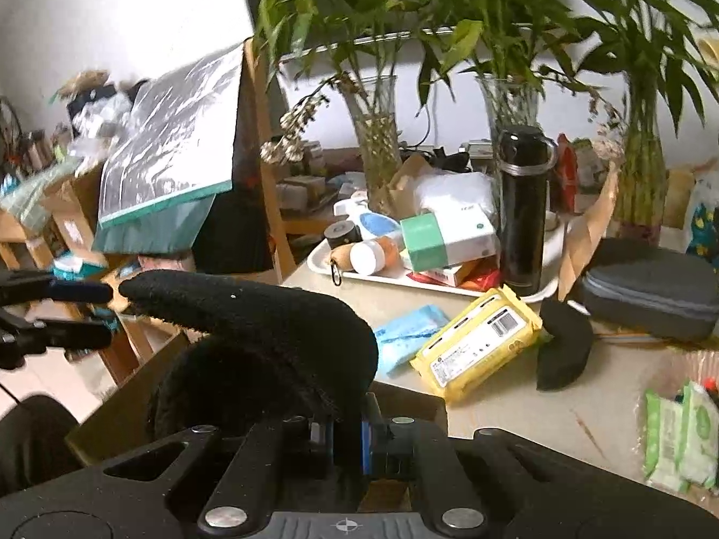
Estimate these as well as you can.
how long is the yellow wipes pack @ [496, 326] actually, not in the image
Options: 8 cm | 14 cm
14 cm
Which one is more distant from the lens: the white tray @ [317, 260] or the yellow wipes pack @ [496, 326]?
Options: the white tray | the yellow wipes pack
the white tray
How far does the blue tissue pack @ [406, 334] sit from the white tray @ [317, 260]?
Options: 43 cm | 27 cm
27 cm
